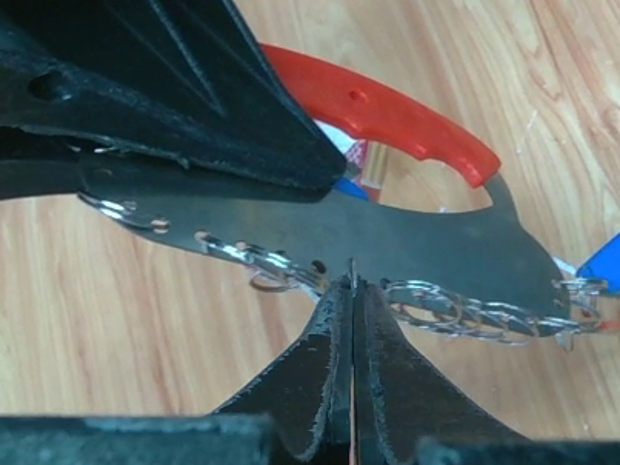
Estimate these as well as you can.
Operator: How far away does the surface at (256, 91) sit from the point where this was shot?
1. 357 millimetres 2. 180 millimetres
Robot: 2
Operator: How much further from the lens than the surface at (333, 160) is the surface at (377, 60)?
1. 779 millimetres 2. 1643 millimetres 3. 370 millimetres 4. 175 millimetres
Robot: 4
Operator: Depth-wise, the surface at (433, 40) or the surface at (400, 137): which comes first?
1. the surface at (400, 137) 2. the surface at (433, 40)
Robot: 1
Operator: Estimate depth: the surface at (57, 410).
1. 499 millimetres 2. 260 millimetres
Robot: 1
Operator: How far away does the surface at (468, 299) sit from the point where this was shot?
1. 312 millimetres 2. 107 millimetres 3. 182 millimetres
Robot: 3
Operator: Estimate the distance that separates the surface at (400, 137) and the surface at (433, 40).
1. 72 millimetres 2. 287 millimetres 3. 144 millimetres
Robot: 3
